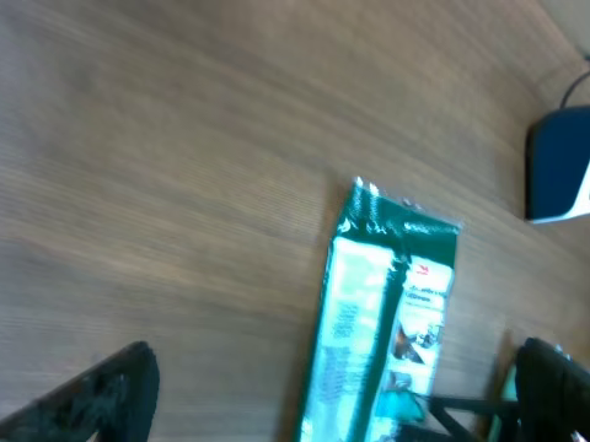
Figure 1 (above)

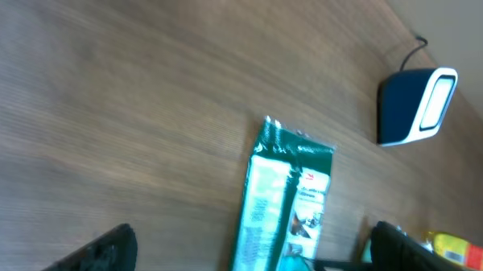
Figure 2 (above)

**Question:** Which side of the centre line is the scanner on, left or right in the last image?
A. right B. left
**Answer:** A

